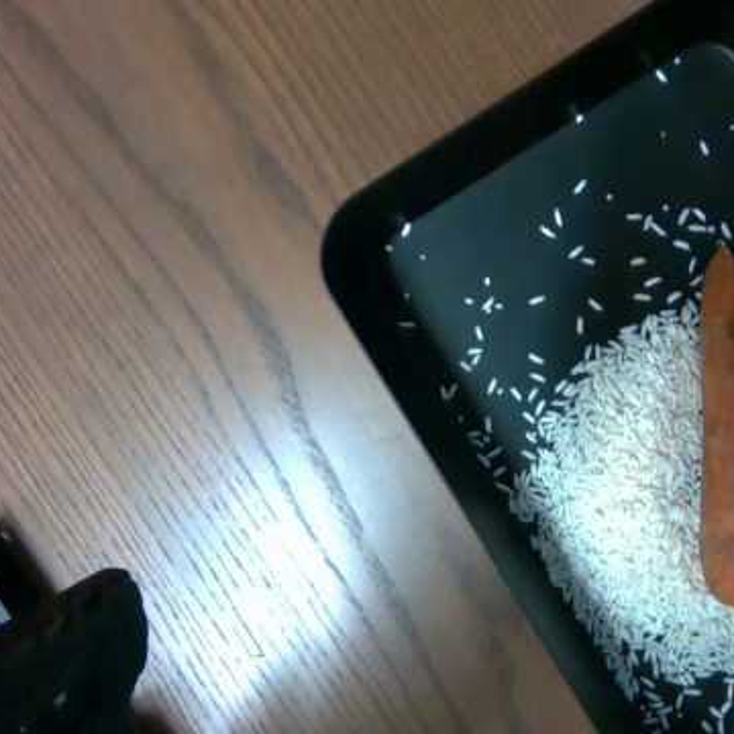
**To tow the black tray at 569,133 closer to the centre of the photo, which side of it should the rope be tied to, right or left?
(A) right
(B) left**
B

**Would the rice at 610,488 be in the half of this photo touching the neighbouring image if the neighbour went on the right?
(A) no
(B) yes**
B

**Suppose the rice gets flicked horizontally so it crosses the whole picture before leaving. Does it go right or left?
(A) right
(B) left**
B

